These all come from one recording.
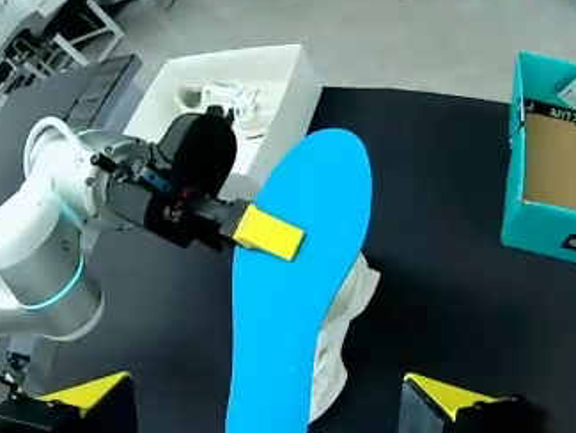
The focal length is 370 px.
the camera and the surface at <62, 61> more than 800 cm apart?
no
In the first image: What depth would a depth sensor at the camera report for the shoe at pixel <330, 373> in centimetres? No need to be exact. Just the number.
49
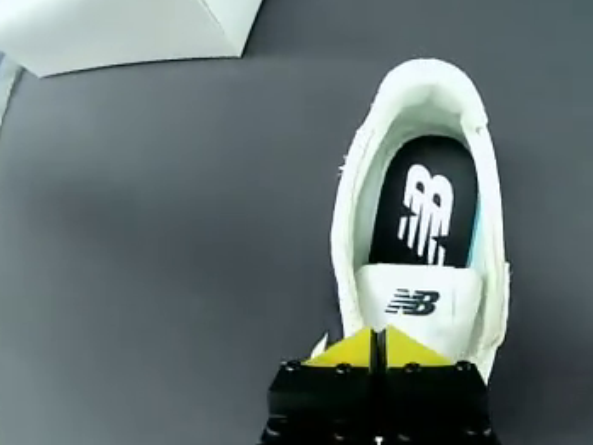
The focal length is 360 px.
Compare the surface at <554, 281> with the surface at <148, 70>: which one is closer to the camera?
surface at <554, 281>
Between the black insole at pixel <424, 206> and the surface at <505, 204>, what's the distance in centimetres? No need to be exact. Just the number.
8
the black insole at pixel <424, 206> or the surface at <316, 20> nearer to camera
black insole at pixel <424, 206>
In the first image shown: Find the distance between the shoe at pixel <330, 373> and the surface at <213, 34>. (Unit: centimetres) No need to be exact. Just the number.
265
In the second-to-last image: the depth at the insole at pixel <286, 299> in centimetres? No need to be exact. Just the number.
23
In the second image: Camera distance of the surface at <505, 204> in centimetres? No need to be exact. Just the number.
22
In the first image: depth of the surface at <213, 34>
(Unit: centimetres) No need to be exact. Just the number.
252
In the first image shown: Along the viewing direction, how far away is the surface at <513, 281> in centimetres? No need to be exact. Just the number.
50
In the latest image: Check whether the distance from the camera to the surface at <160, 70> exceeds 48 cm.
no
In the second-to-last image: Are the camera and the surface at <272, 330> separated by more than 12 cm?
yes
